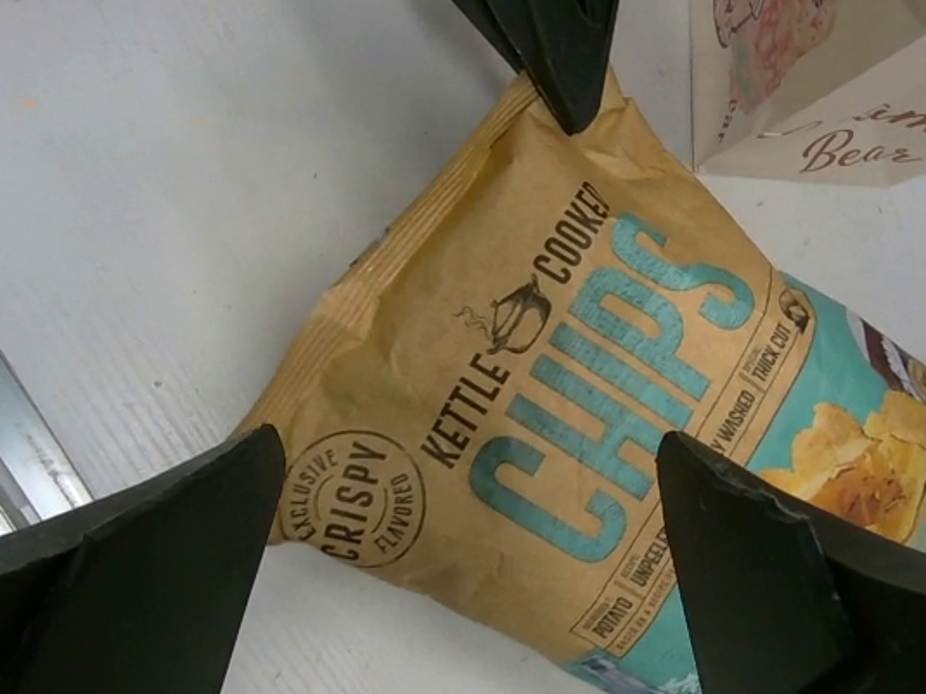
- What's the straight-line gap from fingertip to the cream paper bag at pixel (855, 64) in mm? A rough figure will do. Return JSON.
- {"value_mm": 172}
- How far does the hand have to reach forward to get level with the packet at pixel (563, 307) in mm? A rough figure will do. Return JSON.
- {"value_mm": 73}
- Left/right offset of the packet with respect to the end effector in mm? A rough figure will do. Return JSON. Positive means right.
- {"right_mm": 27}
